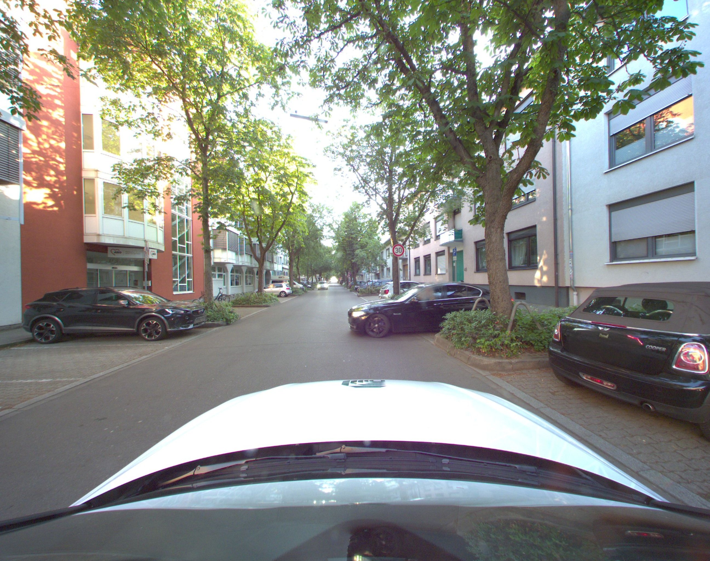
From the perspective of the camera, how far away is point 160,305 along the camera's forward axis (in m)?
7.87

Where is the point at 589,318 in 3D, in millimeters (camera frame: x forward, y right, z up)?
(3246, 2804, -474)

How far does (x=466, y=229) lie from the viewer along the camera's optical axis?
17.9 metres

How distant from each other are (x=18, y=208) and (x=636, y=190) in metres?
20.0

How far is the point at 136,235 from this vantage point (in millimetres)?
13179

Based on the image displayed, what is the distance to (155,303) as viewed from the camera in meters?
7.98

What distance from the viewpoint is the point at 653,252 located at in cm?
766

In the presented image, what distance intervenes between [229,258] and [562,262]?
24.5 meters

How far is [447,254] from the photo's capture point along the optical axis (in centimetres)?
2105

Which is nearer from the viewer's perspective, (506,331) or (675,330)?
(675,330)

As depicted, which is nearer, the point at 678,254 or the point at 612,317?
the point at 612,317

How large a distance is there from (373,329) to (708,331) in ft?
18.8

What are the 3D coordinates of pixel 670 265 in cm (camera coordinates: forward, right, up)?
(714, 836, 37)

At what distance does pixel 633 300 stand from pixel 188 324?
9825 mm

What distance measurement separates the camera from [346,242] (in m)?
38.5

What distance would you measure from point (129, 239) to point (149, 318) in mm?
7909

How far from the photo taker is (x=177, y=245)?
62.5ft

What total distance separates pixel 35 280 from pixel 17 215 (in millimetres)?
2328

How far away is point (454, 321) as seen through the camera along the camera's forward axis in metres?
6.09

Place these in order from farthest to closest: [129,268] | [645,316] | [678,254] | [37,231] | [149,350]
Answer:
[129,268] > [37,231] > [678,254] > [149,350] > [645,316]

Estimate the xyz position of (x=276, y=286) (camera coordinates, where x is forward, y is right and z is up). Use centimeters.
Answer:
(2848, -892, -86)

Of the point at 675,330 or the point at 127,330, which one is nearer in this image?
the point at 675,330

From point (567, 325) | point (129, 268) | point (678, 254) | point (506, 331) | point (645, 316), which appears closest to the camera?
point (645, 316)
